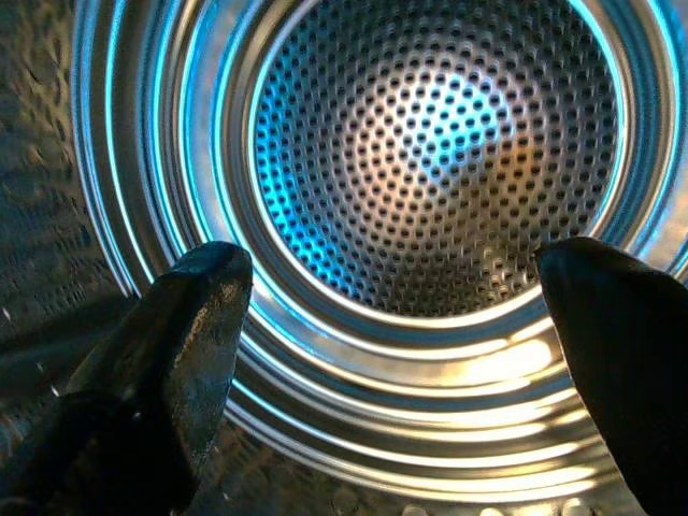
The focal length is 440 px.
Estimate depth: point (284,147). Roughly is fine.
Answer: In this image, the depth of point (284,147) is roughly 44 cm.
Where along the depth axis is the blue-lit stainless steel perforated drum located at (429,160), counting from the camera? Roughly is fine.
Answer: Measured from the camera, the blue-lit stainless steel perforated drum located at (429,160) is 40 cm away.
camera to point (155,112) distance pls
Roughly is fine.
Answer: Relative to the camera, point (155,112) sits at a depth of 41 cm.
What's the spatial distance between the blue-lit stainless steel perforated drum located at (429,160) and point (168,240)? Roughly is fine.
Answer: A straight line from the blue-lit stainless steel perforated drum located at (429,160) to point (168,240) would be 27 cm long.
Depth to point (522,36), please. Roughly is fine.
Answer: Looking through the camera, point (522,36) is about 35 cm away.
What is the direct line distance between point (329,254) and point (284,147)? Roughly is fine.
Answer: The estimated distance from point (284,147) to point (329,254) is 12 cm.
